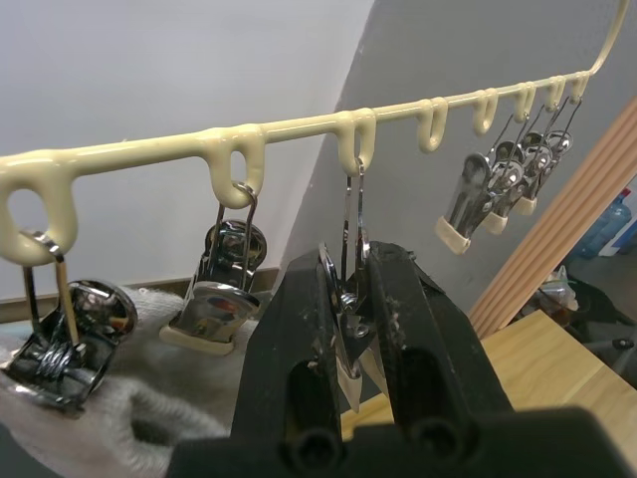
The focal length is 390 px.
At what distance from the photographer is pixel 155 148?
0.083m

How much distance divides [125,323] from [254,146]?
51 millimetres

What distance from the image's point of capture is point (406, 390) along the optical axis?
0.066 meters

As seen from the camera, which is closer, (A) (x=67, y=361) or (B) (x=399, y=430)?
(B) (x=399, y=430)

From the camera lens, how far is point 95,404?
0.323 feet

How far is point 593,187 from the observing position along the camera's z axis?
37.6 cm

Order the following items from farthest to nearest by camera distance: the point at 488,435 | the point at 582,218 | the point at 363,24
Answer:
the point at 363,24 > the point at 582,218 > the point at 488,435

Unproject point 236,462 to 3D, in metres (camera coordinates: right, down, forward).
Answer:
(-0.010, 0.029, 0.051)

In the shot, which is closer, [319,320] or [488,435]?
[488,435]

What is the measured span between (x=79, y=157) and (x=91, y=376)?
5.4 centimetres

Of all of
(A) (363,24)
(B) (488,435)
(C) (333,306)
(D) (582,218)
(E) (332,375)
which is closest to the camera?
(B) (488,435)

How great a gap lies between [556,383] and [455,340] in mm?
512

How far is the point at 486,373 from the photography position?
0.206 feet

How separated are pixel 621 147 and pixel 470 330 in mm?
403

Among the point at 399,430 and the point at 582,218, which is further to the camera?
the point at 582,218

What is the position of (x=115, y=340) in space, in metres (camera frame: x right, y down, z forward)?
(-0.047, 0.024, 0.091)

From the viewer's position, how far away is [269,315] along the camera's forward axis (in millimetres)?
78

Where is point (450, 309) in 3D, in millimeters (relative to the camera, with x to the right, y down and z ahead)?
(26, 14, 76)

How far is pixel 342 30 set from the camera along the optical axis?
76.7 cm

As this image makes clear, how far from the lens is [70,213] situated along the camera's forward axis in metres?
0.083

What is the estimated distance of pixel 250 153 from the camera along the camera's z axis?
0.094 m

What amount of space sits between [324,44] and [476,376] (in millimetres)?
811
